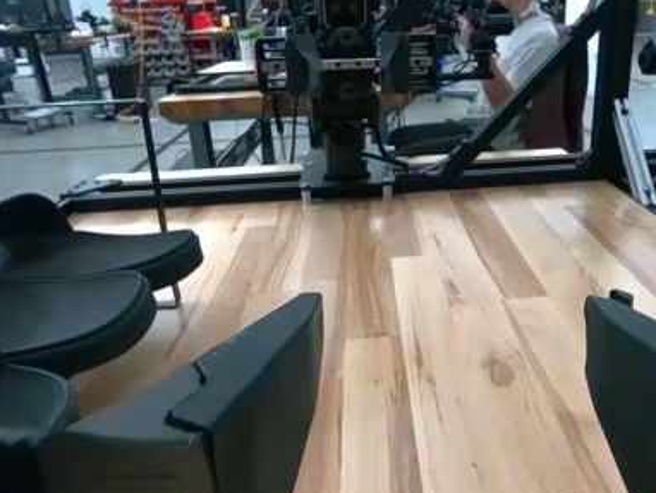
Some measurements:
**Question:** Is the slides at column 31, row 284 leftward or rightward of the gripper?
(A) left
(B) right
**Answer:** (A)

**Question:** What is the projected distance from the fingertips to the slides at column 31, row 284 along the approach direction?
(A) 10.1 cm
(B) 37.6 cm
(C) 24.3 cm
(D) 15.7 cm
**Answer:** (C)

